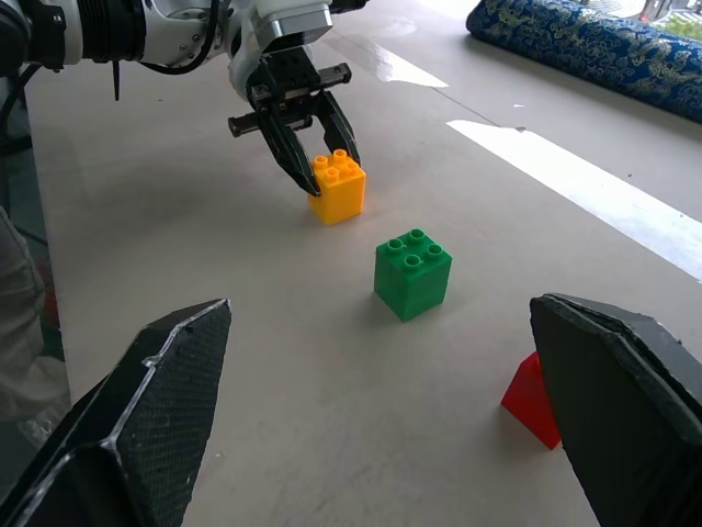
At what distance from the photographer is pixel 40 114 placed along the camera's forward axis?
1.399 feet

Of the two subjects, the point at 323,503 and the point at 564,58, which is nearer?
the point at 323,503

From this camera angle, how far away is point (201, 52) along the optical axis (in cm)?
31.0

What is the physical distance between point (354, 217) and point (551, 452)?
0.607 feet

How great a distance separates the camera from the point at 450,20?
603mm

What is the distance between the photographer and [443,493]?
18.0cm

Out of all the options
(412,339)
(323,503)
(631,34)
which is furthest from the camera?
(631,34)

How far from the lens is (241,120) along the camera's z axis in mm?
307

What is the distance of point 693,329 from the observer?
23.7 cm

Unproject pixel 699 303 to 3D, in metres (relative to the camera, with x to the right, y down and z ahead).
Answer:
(0.206, 0.022, 0.249)

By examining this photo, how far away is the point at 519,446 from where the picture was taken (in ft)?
0.63

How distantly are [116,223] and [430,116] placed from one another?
11.34 inches

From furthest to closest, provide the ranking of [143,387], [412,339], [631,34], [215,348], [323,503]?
[631,34]
[412,339]
[323,503]
[215,348]
[143,387]

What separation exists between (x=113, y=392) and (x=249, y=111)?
1.301 feet

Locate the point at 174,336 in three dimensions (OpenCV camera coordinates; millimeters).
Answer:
(-29, 12, 73)

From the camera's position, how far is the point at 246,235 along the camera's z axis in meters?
0.29

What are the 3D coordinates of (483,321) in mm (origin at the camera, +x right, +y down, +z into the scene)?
(77, 32, 243)

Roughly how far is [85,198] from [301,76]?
0.627 feet

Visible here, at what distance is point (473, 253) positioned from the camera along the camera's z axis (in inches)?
11.05

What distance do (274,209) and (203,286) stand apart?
81mm

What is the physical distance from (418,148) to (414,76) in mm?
154

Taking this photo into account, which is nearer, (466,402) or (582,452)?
(582,452)

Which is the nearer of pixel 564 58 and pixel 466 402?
pixel 466 402
